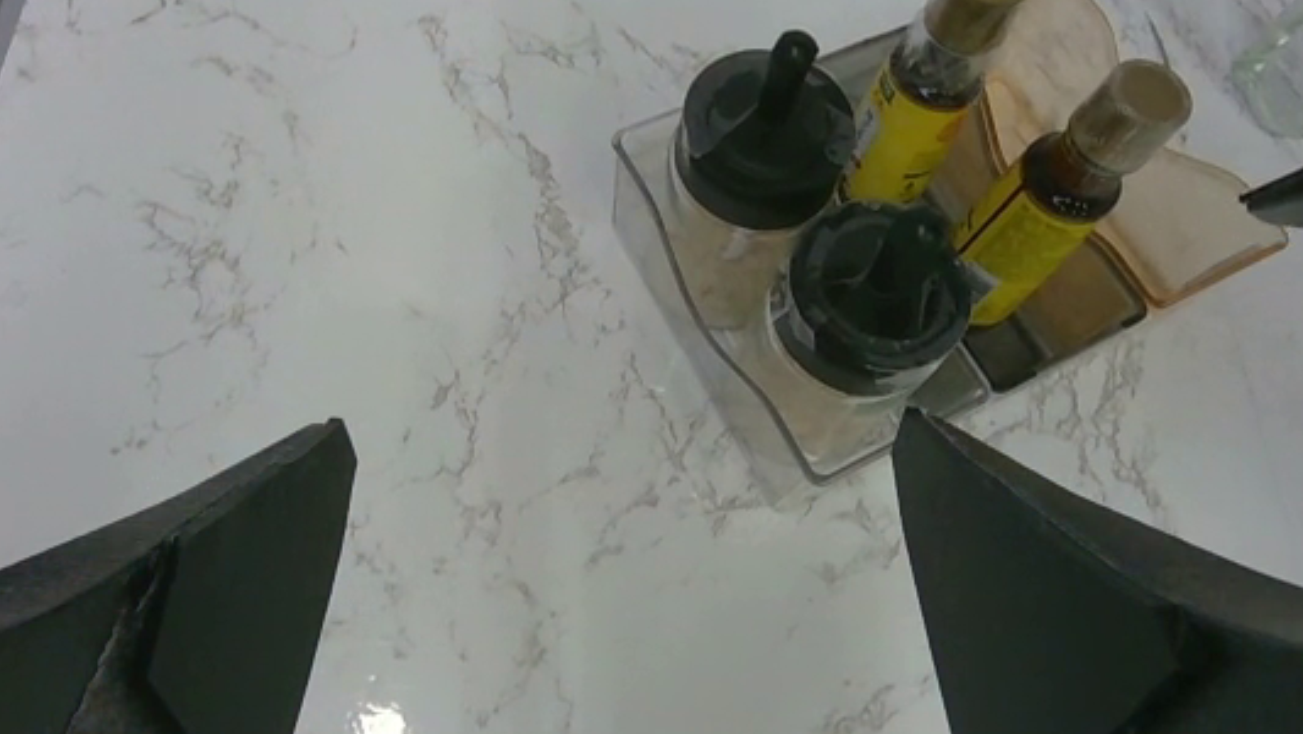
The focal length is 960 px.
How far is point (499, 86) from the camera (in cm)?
46.4
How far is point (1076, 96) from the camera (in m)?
0.499
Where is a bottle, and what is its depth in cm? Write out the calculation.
Location: (1042, 209)
Opposite edges: (983, 272), (1170, 69)
Size in pixels = sqrt((1170 - 983)^2 + (272 - 69)^2) = 276 px
True size ≈ 10.4 cm
Distance from the camera = focal length * true size / size in pixels = 960 * 10.4 / 276 = 36.2 cm
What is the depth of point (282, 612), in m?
0.122
